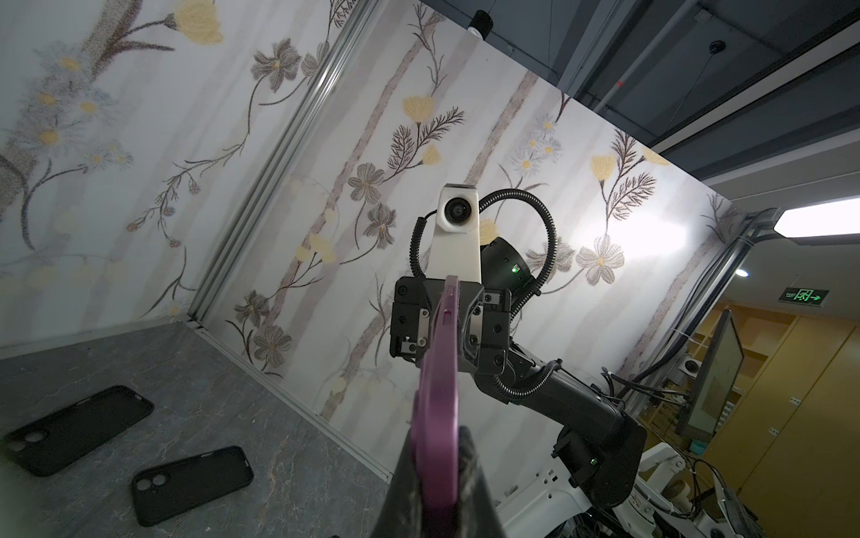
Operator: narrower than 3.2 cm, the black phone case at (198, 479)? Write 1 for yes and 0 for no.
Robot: 0
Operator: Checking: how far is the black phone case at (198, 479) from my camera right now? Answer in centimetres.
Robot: 46.2 cm
